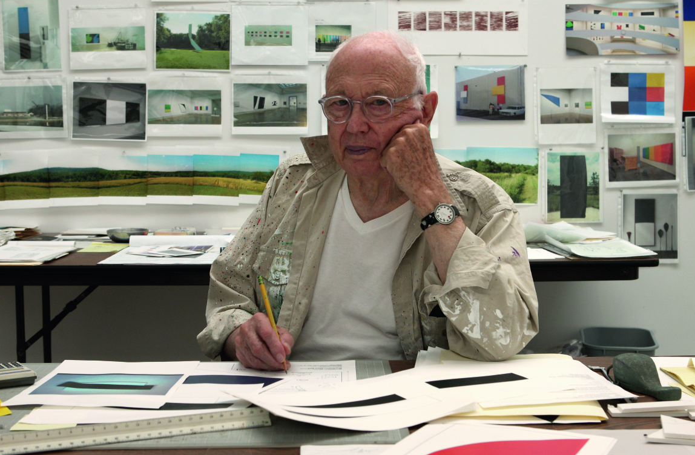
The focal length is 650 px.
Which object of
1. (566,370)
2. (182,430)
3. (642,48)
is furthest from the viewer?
(642,48)

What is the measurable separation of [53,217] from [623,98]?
7.71ft

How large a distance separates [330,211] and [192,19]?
59.8 inches

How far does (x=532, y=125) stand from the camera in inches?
103

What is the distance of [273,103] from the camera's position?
2.61m

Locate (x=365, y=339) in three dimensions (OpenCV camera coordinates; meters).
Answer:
(0.04, 0.23, 1.35)

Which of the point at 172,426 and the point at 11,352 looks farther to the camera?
the point at 11,352

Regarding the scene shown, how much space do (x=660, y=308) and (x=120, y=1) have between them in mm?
2511

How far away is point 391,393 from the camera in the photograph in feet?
3.00

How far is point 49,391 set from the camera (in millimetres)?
950

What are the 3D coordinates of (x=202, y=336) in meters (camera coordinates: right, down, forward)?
(-0.27, 0.20, 1.25)

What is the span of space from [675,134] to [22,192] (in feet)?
8.66

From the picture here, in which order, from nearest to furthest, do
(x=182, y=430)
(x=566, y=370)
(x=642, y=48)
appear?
(x=182, y=430) → (x=566, y=370) → (x=642, y=48)

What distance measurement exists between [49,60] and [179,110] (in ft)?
1.78

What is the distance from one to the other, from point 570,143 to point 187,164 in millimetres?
1546

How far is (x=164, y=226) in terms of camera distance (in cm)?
268

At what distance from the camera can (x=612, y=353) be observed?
250cm

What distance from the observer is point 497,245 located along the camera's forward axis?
1.23m

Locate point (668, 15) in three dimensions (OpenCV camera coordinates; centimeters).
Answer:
(128, -85, 254)

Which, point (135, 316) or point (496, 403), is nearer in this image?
point (496, 403)

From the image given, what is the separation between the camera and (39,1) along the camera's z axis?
2587 millimetres

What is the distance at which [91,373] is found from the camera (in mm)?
1034
